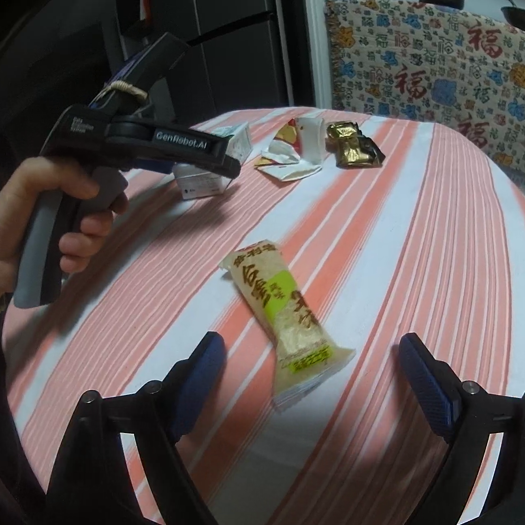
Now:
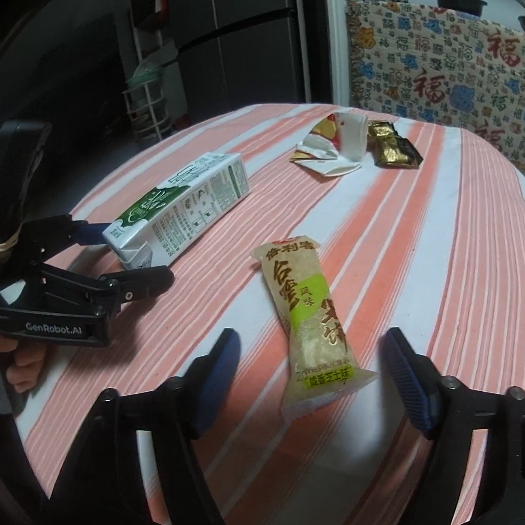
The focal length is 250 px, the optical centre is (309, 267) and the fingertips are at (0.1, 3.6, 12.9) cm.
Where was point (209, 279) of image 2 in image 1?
[172, 283]
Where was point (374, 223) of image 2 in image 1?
[325, 223]
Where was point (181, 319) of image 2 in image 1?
[147, 318]
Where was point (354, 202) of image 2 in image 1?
[308, 204]
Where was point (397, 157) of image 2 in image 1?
[357, 157]
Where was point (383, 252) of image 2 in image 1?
[330, 248]
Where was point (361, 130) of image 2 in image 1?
[319, 133]
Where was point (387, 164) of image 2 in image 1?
[348, 164]
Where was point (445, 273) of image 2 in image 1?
[392, 267]
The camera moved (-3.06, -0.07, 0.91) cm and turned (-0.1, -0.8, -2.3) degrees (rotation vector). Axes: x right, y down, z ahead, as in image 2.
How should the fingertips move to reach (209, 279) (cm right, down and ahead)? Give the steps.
In image 1: (172, 283)
Lens distortion: too large to triangulate
Depth by eye ≈ 14.5 cm
Right of the camera ≈ -6.1 cm
Down from the camera ≈ 0.8 cm
Offset = (right, down, depth) − fingertips = (-6.1, 0.8, 14.5) − (0.1, 3.6, 12.9) = (-6.2, -2.8, 1.6) cm
Would the fingertips close on that exact spot? no
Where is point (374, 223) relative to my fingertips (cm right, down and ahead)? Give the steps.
In image 1: (325, 223)
Lens distortion: small
Without the rotation = (325, 223) rotated by (0.1, 0.8, 2.3) degrees = (330, 223)
Disparity in x = 330 − 374 = -44 px
Pixels from centre = 330 − 309 = 21 px
Depth = (focal length × move right − pixels from centre × move ahead) / disparity = (250 × (-3.06) − 21 × 0.91) / (-44) = (-765 − 19.11) / (-44) = -784.11 / (-44) = 17.8 cm
Right of the camera = (x − centre x) × depth / focal length = (374 − 309) × 17.8 / 250 = 4.6 cm
Down from the camera = (y − centre y) × depth / focal length = (223 − 267) × 17.8 / 250 = -3.1 cm
Offset = (right, down, depth) − fingertips = (4.6, -3.1, 17.8) − (0.1, 3.6, 12.9) = (4.5, -6.7, 4.9) cm
Would the fingertips close on that exact spot? no
